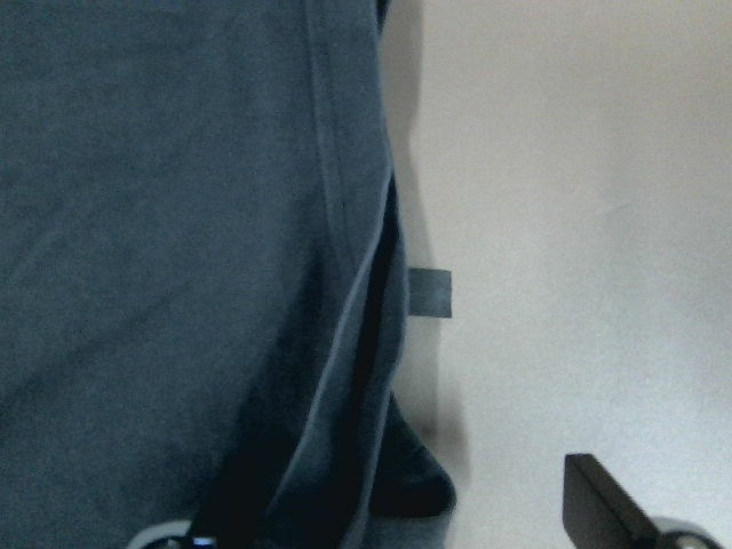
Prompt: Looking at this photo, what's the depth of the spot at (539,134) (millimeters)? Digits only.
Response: 186

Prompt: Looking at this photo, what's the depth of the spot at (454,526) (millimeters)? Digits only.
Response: 169

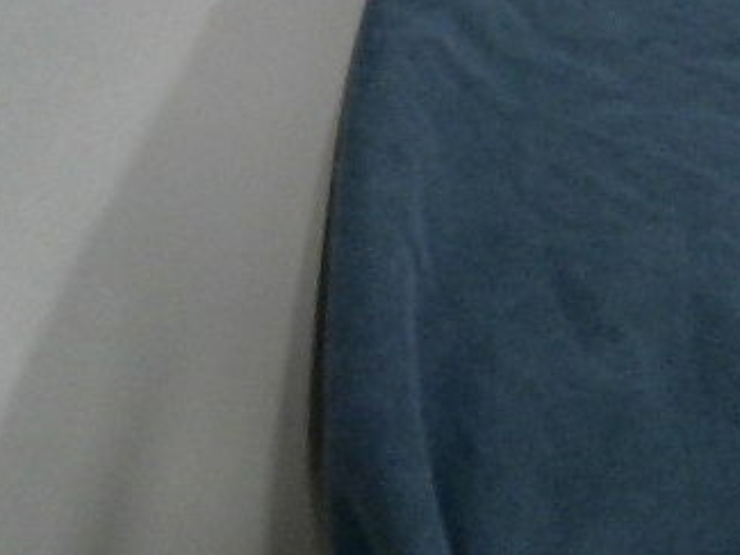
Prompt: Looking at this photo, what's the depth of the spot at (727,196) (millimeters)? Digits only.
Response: 200

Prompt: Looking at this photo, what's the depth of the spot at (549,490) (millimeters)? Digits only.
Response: 171

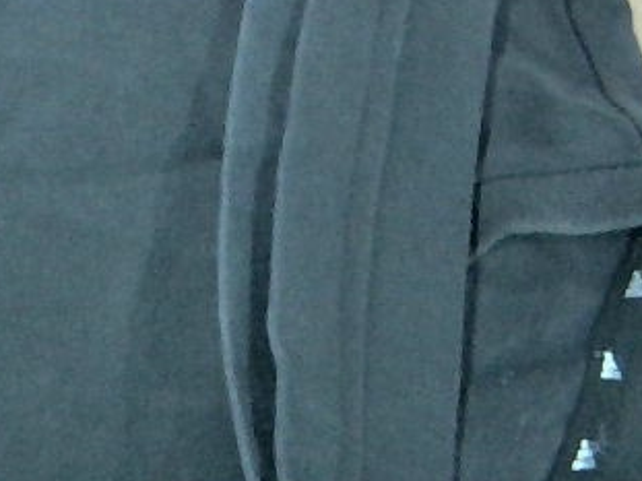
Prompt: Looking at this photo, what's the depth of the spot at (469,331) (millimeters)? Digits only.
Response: 209

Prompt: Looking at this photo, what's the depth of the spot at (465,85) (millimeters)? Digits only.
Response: 218

